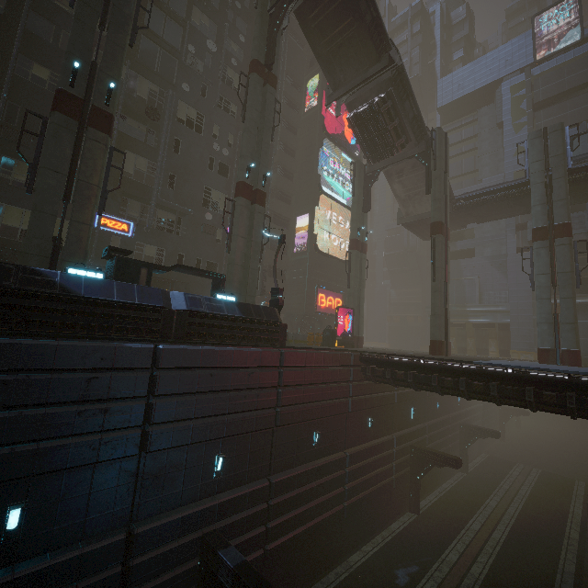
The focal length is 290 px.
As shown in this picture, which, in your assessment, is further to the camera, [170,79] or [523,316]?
[523,316]

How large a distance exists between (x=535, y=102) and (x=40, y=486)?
2102 inches

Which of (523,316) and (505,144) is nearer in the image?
(523,316)

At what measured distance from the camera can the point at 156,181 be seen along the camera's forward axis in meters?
21.0

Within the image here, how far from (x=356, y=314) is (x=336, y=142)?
2238 cm

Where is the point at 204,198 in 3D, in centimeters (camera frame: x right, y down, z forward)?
(-748, -794, 2456)

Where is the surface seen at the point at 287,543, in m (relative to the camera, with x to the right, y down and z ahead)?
(-0.33, 11.95, 14.09)

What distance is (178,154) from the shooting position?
23.1m

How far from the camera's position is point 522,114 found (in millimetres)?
36938

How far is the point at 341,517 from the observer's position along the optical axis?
670 inches

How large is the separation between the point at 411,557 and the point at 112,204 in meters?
29.3

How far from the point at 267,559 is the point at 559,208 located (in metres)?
28.7

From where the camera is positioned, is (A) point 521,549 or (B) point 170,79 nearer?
(A) point 521,549

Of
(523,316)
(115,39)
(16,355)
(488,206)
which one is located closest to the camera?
(16,355)

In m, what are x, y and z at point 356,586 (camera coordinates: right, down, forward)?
(3.24, 15.31, 15.38)

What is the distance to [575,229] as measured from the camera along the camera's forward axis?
94.3 feet

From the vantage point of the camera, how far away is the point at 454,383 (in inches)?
597

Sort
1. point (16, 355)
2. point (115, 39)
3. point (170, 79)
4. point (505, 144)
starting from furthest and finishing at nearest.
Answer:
point (505, 144)
point (170, 79)
point (115, 39)
point (16, 355)

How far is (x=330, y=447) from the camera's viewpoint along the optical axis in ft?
55.8

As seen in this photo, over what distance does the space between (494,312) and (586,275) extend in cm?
993

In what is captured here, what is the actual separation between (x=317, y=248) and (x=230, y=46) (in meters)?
20.4

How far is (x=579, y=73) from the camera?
32812 millimetres

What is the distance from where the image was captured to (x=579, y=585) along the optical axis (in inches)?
654
